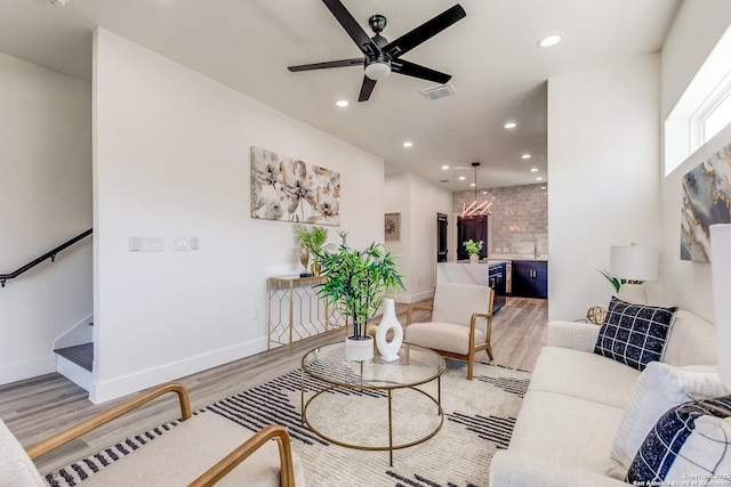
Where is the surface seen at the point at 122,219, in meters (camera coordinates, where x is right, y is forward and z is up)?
(-1.87, 2.67, 0.19)

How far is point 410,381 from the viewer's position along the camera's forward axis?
1.94 metres

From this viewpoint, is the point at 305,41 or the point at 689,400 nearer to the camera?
the point at 689,400

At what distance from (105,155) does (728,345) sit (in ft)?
11.0

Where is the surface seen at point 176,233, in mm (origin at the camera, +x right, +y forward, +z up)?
(-1659, 3037, 90)

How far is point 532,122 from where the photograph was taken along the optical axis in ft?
14.3

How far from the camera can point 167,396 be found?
2605 millimetres

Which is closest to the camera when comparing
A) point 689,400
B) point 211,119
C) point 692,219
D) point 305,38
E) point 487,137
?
point 689,400

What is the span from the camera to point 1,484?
0.67 metres

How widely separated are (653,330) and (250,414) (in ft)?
8.33

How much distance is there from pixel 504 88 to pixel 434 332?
8.15 feet

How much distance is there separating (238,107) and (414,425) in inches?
130

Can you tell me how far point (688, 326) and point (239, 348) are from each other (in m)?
3.48

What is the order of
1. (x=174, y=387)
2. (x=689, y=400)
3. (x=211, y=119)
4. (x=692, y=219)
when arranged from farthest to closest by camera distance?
1. (x=211, y=119)
2. (x=692, y=219)
3. (x=174, y=387)
4. (x=689, y=400)

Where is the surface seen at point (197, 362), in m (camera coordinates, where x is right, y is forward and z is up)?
(-1.54, 3.16, -1.08)

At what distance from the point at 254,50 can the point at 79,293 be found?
9.10 feet

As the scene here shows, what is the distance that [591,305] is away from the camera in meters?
3.10

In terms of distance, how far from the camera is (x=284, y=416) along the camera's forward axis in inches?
89.7

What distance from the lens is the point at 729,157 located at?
1.61 metres

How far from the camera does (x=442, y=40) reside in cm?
265

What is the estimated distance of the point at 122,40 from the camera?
266 cm

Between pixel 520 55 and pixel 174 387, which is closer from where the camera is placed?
pixel 174 387

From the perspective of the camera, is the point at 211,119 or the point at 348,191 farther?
the point at 348,191
